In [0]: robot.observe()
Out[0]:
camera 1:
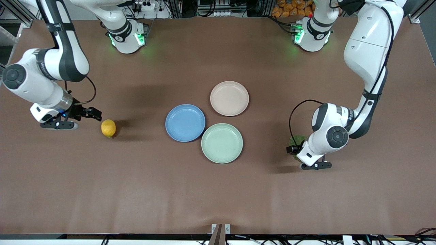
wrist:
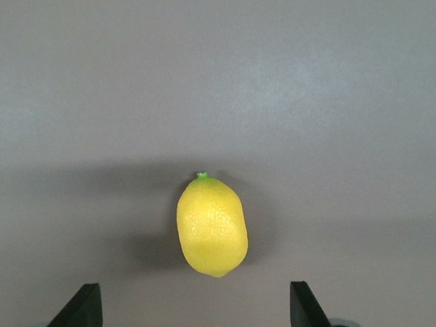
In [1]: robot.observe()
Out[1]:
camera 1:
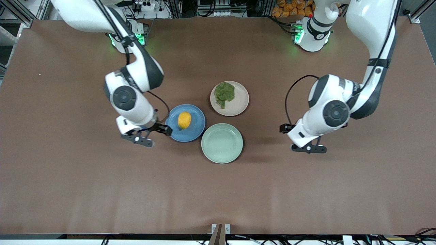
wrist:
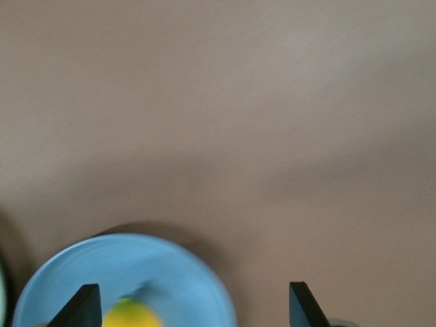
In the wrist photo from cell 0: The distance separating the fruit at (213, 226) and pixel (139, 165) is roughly 102 millimeters.
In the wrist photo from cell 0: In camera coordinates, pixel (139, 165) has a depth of 307 millimeters.
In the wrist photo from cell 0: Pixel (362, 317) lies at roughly 314 millimeters from the camera.
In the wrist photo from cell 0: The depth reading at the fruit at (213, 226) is 252 millimeters.
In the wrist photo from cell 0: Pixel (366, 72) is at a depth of 289 millimeters.
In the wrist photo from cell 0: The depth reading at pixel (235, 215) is 261 millimeters.
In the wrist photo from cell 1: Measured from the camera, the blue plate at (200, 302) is 308 millimeters away.
